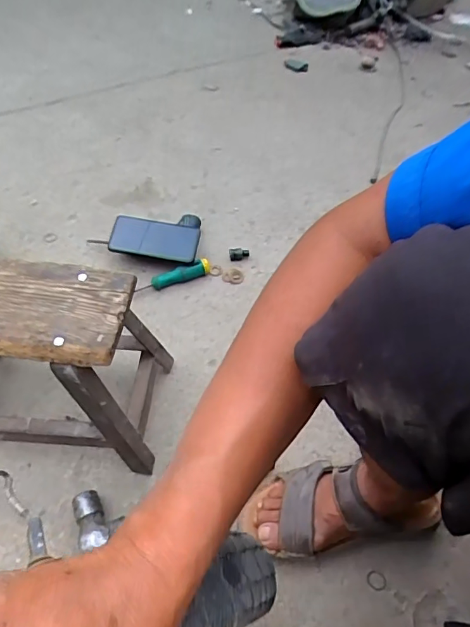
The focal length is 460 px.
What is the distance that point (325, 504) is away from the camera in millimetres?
553

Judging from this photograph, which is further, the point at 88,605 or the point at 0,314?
the point at 0,314

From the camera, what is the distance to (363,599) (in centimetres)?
54.8

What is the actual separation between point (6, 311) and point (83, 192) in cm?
44.9

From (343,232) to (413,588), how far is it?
0.482 meters

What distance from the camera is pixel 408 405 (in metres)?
0.196

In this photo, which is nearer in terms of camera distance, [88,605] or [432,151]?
[88,605]

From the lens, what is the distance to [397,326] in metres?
0.198

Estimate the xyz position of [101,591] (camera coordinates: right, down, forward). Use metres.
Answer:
(-0.059, 0.122, 0.200)

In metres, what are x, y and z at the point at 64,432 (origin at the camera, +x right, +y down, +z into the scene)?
(-0.212, 0.149, 0.571)

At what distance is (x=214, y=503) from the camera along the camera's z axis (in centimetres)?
23.0

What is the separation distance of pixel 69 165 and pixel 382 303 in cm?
82.8

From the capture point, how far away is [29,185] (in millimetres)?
893

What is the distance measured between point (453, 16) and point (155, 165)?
74.7cm

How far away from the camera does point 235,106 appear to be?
921 mm

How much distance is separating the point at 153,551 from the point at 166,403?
1.551 feet

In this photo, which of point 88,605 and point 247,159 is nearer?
point 88,605

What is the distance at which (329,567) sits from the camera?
1.860 ft

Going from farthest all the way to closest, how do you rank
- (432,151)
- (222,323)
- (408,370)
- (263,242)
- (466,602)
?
1. (263,242)
2. (222,323)
3. (466,602)
4. (432,151)
5. (408,370)

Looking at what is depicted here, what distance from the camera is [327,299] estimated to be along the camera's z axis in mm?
280

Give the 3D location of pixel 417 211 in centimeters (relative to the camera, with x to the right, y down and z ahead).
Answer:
(10.8, -6.0, 27.2)

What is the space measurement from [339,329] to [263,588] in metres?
0.215

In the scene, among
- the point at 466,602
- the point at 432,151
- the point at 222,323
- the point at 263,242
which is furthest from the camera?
the point at 263,242
